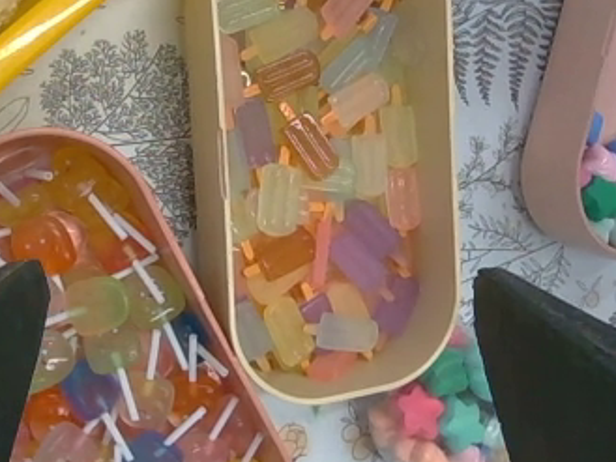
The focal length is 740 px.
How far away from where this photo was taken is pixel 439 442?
1.037 ft

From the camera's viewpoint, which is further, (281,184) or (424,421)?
(424,421)

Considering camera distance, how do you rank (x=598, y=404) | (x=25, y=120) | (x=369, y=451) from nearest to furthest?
(x=598, y=404), (x=25, y=120), (x=369, y=451)

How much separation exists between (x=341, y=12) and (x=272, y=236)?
0.09 m

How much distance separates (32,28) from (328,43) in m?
0.13

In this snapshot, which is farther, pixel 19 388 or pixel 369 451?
pixel 369 451

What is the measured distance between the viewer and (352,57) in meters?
0.30

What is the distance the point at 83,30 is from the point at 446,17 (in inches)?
5.64

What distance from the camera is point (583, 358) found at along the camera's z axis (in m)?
0.10

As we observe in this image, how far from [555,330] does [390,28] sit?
22.2 cm

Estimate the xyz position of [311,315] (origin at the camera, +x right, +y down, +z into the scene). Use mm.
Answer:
(1, 34, 306)

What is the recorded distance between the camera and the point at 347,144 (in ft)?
1.01

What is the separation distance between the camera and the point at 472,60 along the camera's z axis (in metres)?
0.35

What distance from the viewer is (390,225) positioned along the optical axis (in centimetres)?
31.9

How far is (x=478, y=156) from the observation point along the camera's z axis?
36.0 cm

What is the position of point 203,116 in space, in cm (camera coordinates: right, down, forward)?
(-3.9, -4.3, 27.1)

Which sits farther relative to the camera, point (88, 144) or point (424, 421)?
point (424, 421)

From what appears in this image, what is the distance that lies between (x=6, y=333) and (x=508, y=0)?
0.31 meters

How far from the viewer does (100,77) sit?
278 mm

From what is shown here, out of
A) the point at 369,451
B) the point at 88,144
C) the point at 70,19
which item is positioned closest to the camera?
the point at 70,19

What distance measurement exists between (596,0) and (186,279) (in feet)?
0.77

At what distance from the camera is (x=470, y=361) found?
32.8cm

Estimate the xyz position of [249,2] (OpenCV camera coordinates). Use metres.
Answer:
(-0.022, -0.087, 0.275)
